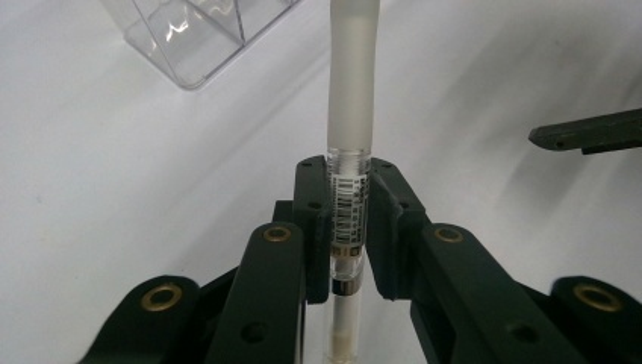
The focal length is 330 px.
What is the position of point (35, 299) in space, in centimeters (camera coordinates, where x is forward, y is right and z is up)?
(14.5, -12.6, -5.2)

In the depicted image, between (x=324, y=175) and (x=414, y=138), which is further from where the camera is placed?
(x=414, y=138)

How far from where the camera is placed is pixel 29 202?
0.515 ft

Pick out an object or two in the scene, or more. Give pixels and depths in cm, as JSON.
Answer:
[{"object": "white pen", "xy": [350, 114], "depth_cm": 8.6}]

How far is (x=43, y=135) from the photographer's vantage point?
6.59 inches

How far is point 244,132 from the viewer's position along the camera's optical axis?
178 mm

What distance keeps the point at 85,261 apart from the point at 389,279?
144mm

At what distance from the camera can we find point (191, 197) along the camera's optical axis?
0.539ft

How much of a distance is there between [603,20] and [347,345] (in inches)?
10.92

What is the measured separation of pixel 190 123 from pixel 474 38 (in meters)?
0.185

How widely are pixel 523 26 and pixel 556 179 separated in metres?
0.109

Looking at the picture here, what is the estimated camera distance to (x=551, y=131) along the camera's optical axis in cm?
14.5

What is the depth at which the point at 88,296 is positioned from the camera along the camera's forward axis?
14.7 centimetres

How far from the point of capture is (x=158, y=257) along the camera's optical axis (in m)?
0.154

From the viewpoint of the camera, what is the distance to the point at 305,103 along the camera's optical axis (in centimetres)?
18.6

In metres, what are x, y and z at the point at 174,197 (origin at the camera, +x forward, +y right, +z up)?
(0.163, -0.072, -0.008)

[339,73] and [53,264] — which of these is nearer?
[339,73]

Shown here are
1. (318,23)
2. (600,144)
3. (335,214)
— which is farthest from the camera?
(318,23)
